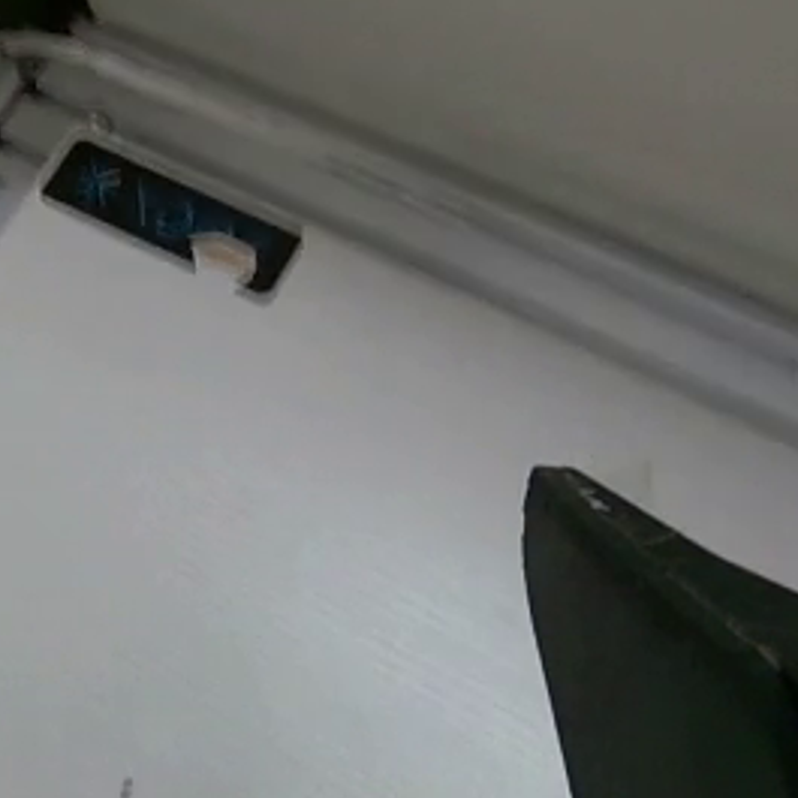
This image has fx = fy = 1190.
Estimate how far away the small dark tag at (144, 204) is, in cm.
52.0
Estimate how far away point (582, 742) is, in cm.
12.4
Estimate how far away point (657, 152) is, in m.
0.426
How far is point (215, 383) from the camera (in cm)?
46.1
